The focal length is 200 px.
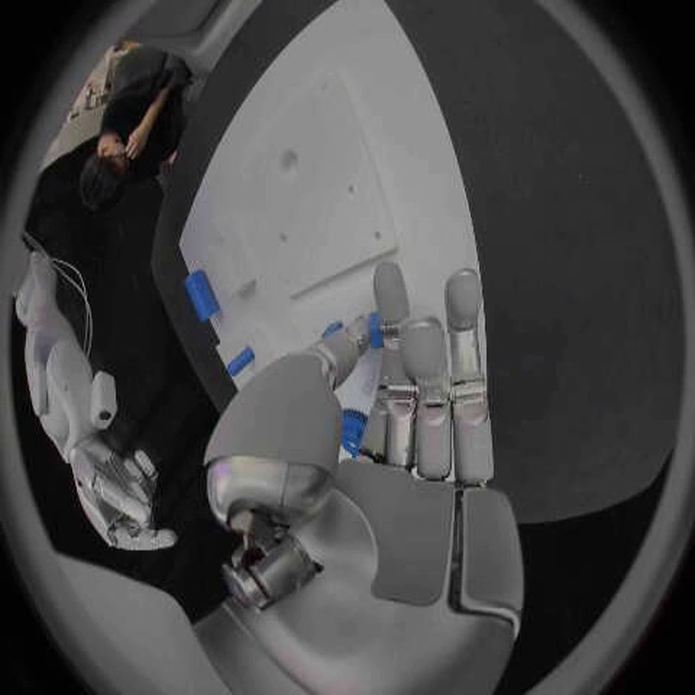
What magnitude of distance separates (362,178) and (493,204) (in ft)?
0.27

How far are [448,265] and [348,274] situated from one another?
73 millimetres

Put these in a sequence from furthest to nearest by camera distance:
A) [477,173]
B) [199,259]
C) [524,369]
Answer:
1. [199,259]
2. [524,369]
3. [477,173]

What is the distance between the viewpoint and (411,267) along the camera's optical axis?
0.13 m

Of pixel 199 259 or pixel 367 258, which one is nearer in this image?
pixel 367 258

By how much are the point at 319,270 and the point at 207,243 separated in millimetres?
182

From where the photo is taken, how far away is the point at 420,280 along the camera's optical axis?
127 mm

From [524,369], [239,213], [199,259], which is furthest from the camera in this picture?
[199,259]

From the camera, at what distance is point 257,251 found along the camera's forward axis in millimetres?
171

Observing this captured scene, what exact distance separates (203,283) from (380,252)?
9.91 inches

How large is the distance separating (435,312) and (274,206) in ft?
0.47

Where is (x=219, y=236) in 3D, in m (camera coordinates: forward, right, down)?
(0.185, -0.152, -0.104)

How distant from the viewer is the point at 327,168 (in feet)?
0.36

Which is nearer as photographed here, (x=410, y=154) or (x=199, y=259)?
(x=410, y=154)

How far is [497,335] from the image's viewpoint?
121mm

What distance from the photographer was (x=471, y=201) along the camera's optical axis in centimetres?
9.5

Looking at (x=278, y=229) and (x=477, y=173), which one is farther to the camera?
(x=278, y=229)

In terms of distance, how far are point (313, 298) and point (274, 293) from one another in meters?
0.05

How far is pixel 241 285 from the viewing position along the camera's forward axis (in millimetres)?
186

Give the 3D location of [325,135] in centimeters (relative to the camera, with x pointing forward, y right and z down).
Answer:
(10.1, -1.7, -11.4)

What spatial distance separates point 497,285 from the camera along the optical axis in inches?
4.28

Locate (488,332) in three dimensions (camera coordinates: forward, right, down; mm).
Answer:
(124, 103, -10)

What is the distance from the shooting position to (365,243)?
4.94 inches
